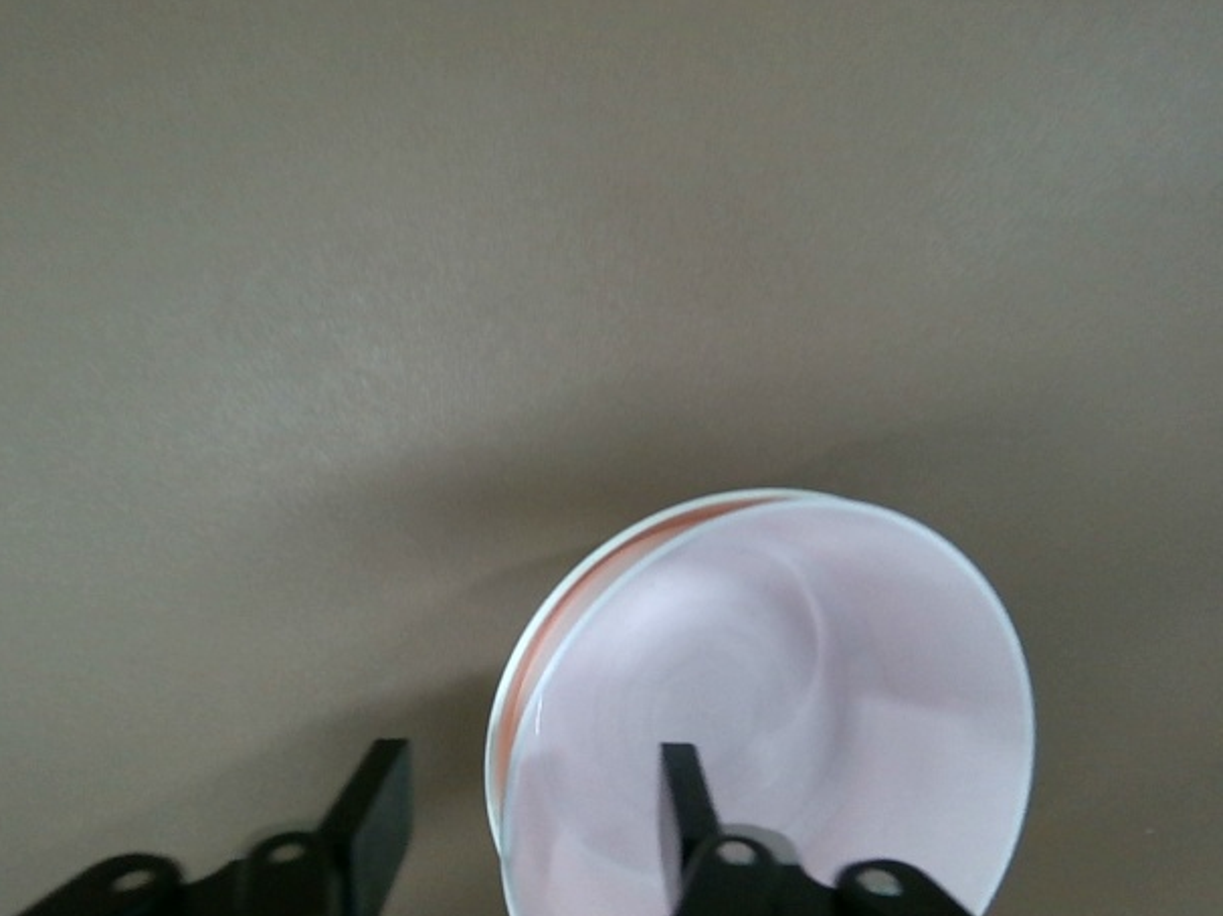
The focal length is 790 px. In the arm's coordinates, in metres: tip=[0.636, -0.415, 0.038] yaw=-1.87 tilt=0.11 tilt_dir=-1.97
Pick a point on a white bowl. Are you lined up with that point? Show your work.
White bowl: at (500, 724)
Going straight down, the gripper lands at: (530, 751)
Error right in the picture ≈ -0.007 m
Error up in the picture ≈ 0.002 m
Picture right, in the arm's axes = (cos(yaw), sin(yaw)) = (cos(-1.87), sin(-1.87)) = (-0.295, -0.956)
Picture up, in the arm's axes = (-sin(yaw), cos(yaw)) = (0.956, -0.295)
Move = error right * picture right + error up * picture up = -0.007 * (-0.295, -0.956) + 0.002 * (0.956, -0.295) = (0.004, 0.006) m
Target = tip + move = (0.636, -0.415) + (0.004, 0.006) = (0.640, -0.409) m
Distance to move = sqrt(0.004^2 + 0.006^2) = 0.007 m
Lined up (within 0.02 m)? 0.007 < 0.02, so yes
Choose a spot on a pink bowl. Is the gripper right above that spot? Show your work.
Pink bowl: at (819, 678)
Going straight down, the gripper lands at: (530, 751)
Error right in the picture ≈ 0.079 m
Error up in the picture ≈ 0.004 m
Picture right, in the arm's axes = (cos(yaw), sin(yaw)) = (cos(-1.87), sin(-1.87)) = (-0.295, -0.956)
Picture up, in the arm's axes = (-sin(yaw), cos(yaw)) = (0.956, -0.295)
Move = error right * picture right + error up * picture up = 0.079 * (-0.295, -0.956) + 0.004 * (0.956, -0.295) = (-0.019, -0.077) m
Target = tip + move = (0.636, -0.415) + (-0.019, -0.077) = (0.617, -0.492) m
Distance to move = sqrt((-0.019)^2 + (-0.077)^2) = 0.079 m
Lined up (within 0.02 m)? 0.079 >= 0.02, so no
